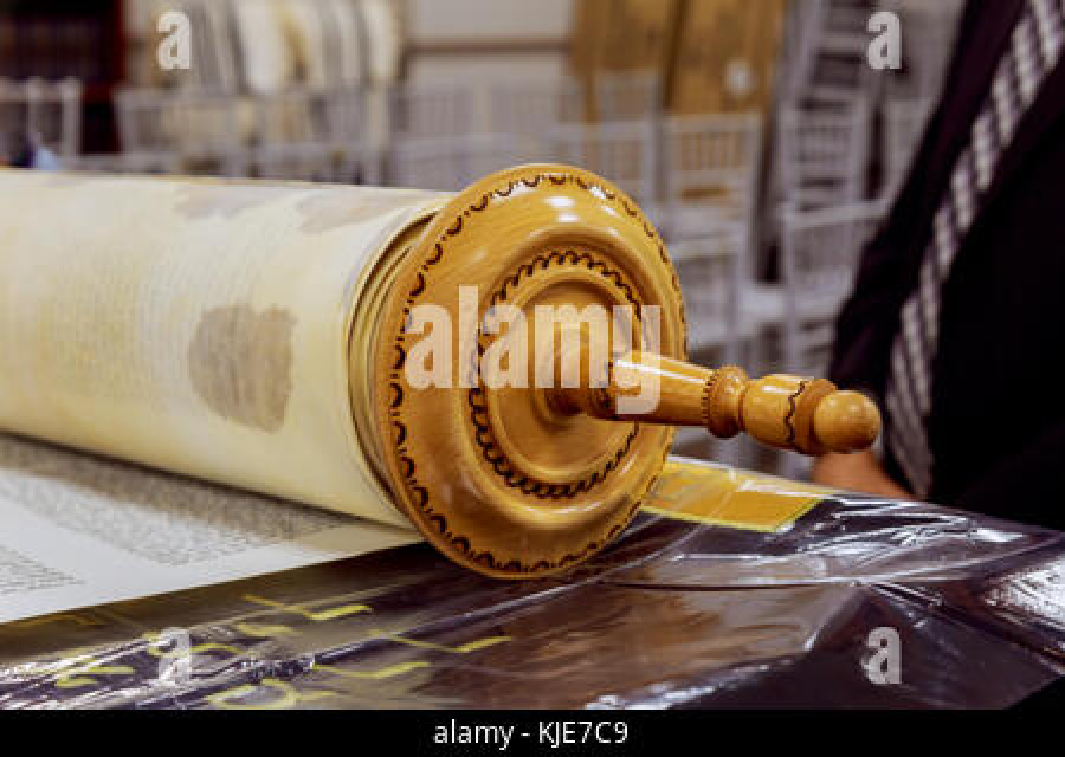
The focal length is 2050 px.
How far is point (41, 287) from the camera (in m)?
1.17
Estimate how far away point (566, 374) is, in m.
0.99
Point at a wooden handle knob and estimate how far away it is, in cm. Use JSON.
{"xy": [730, 403], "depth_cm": 96.2}
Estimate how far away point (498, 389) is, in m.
0.98
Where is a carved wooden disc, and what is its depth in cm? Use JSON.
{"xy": [517, 436], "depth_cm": 99.9}
